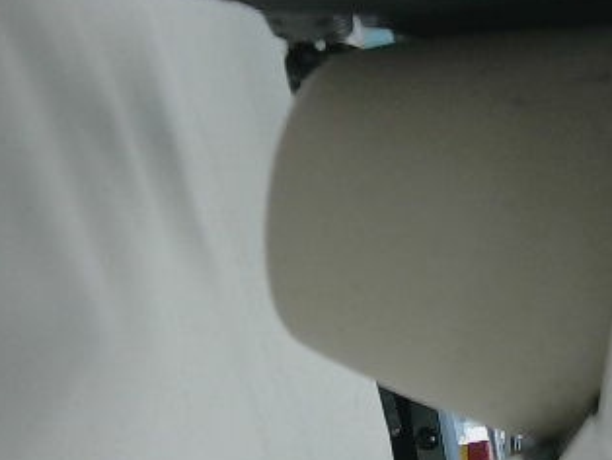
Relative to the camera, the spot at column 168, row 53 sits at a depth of 13 inches.
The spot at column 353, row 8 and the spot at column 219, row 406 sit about 10 inches from each other.
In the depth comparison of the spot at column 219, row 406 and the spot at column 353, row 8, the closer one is the spot at column 353, row 8.
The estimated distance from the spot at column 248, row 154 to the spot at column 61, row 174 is 5 inches.
